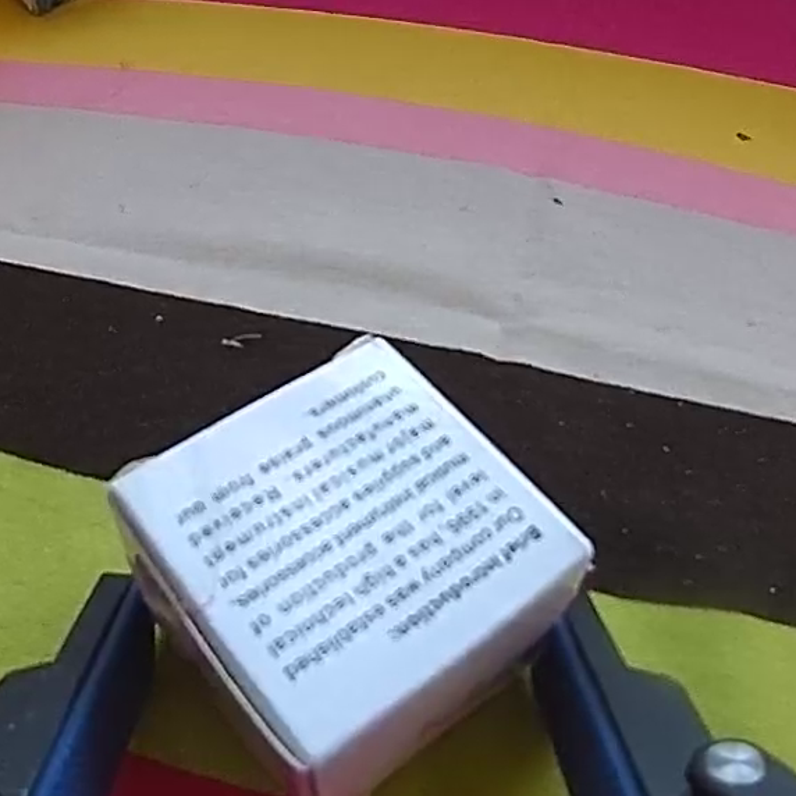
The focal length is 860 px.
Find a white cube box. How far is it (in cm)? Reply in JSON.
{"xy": [354, 567], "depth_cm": 9.3}
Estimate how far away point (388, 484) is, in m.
0.099
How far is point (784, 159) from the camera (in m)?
0.207
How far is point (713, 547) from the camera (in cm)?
13.9
